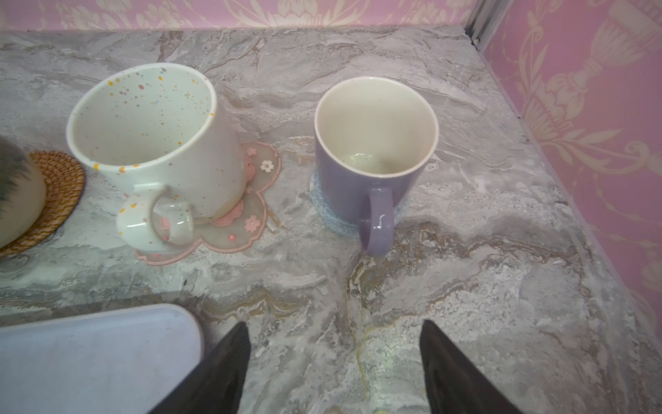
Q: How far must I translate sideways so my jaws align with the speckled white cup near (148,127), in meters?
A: My estimate is 0.157 meters left.
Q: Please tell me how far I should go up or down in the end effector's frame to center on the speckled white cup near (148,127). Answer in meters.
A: The up/down move of the end effector in its own frame that lines it up with the speckled white cup near (148,127) is 0.054 meters up.
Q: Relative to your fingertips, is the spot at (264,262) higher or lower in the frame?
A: The spot at (264,262) is higher in the frame.
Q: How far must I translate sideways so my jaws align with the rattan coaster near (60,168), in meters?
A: My estimate is 0.279 meters left.
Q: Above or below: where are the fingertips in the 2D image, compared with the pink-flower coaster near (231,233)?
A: In the 2D image, the fingertips are below the pink-flower coaster near (231,233).
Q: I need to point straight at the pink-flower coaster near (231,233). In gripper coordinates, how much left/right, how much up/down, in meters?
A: The sideways and vertical offset from the gripper's axis to the pink-flower coaster near (231,233) is 0.095 meters left and 0.032 meters down.
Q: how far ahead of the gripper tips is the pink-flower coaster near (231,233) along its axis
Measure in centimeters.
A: The pink-flower coaster near (231,233): 11.8 centimeters.
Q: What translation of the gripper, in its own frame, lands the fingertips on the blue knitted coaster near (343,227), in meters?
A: Shift 0.010 meters right, 0.030 meters down and 0.125 meters forward.
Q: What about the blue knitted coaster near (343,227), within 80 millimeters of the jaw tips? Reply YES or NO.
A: NO.
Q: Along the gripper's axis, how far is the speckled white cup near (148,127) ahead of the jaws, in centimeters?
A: 13.9 centimeters from the fingertips.
